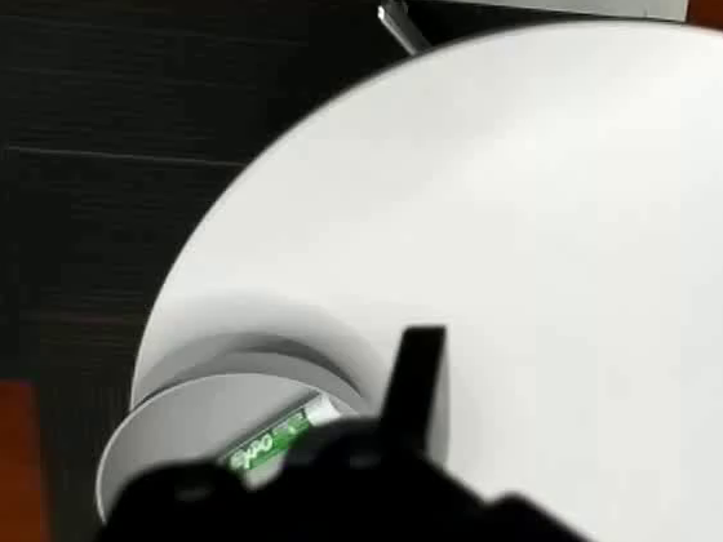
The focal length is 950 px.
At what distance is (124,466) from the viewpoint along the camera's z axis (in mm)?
587

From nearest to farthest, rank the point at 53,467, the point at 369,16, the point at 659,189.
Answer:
the point at 659,189, the point at 369,16, the point at 53,467

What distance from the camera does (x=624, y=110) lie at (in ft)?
1.738

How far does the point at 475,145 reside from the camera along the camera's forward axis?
544mm

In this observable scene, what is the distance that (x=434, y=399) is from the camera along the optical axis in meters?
0.133

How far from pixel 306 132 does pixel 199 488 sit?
1.468 feet

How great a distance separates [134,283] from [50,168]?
19.5 cm

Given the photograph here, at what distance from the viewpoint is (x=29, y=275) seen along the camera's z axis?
1444 mm

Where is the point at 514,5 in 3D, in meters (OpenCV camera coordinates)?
(0.200, -0.348, 1.221)

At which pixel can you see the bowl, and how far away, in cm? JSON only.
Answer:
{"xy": [168, 423], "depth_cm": 59.4}

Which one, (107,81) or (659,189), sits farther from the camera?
(107,81)

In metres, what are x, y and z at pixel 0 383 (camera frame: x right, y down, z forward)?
(-0.524, 0.167, 1.521)

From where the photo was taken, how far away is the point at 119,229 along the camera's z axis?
4.608 feet

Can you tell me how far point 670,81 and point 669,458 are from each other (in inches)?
10.47

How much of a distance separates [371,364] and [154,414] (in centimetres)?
13.1

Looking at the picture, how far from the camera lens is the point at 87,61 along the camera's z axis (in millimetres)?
1305

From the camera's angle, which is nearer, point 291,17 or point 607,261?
point 607,261

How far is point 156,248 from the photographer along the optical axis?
1.415 m

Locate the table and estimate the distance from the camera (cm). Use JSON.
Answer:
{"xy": [617, 201], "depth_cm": 55.6}
